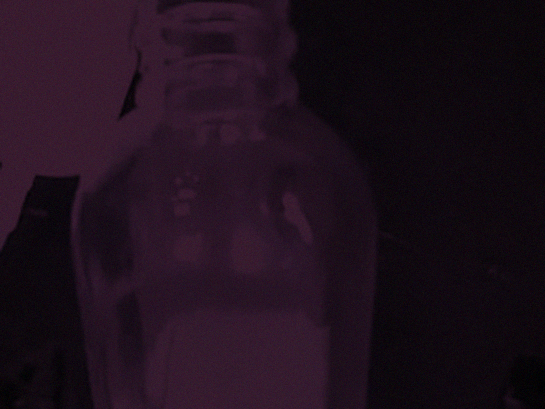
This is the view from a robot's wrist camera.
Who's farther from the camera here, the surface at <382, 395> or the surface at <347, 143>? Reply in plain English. Looking at the surface at <382, 395> and the surface at <347, 143>, the one further back is the surface at <382, 395>.
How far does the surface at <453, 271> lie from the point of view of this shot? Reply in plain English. The surface at <453, 271> appears at a camera distance of 154mm.
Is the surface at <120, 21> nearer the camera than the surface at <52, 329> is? Yes
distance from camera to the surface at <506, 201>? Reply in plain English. Measured from the camera, the surface at <506, 201> is 147mm away.
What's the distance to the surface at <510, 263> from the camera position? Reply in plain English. Seen from the camera, the surface at <510, 263> lies at a depth of 152mm.
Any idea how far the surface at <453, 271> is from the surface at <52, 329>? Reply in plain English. The real-world distance between the surface at <453, 271> and the surface at <52, 329> is approximately 71mm.
